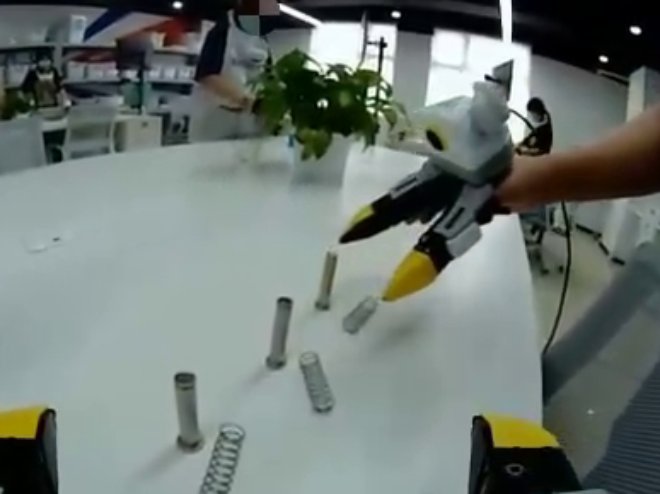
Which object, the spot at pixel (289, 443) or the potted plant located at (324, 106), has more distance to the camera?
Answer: The potted plant located at (324, 106) is deeper.
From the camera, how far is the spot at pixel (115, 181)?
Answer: The camera is 69.1 centimetres from the spot at pixel (115, 181).
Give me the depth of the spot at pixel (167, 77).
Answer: It's about 451.8 centimetres away.
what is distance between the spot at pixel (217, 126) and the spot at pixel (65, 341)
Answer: It's about 145.0 centimetres.
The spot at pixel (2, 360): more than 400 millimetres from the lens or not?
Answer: no
